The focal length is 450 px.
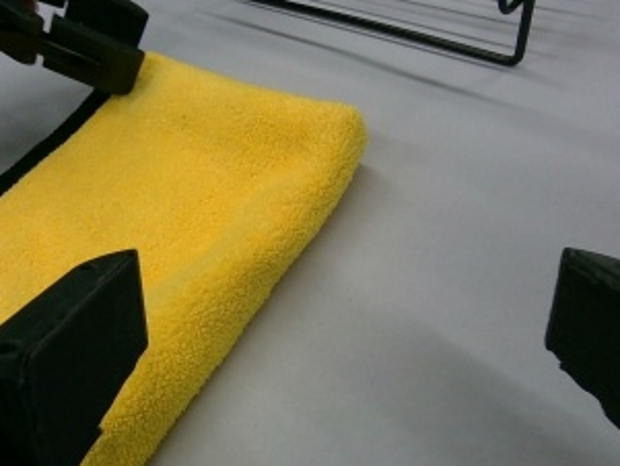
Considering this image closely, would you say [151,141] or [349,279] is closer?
[349,279]

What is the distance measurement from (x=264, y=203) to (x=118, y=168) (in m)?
0.079

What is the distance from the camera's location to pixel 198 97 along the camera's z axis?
0.194 meters

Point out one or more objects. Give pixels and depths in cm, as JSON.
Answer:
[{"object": "yellow cloth", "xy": [178, 207], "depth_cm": 17.4}]

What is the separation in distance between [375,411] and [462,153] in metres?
0.109

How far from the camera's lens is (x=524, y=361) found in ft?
0.431

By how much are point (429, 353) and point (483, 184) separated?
7.2 cm

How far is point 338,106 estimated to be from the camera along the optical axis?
0.544 feet

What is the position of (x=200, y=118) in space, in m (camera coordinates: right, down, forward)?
(-0.046, -0.049, 0.190)

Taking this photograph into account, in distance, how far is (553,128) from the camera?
18.3 cm

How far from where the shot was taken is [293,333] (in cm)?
15.2

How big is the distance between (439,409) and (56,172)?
0.615 feet

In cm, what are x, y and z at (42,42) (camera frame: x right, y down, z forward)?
(-11.6, -8.3, 19.2)

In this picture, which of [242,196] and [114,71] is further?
[114,71]

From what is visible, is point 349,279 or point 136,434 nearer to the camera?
point 136,434

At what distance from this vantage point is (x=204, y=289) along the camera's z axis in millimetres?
140

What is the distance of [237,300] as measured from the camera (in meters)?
0.143

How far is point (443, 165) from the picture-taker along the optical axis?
0.599ft
